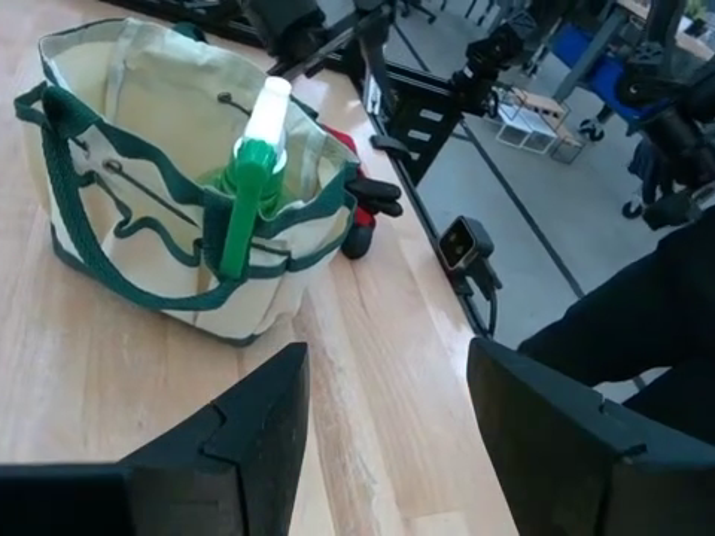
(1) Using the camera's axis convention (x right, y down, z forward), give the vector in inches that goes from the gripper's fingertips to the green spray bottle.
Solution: (-1.8, -2.2, 3.3)
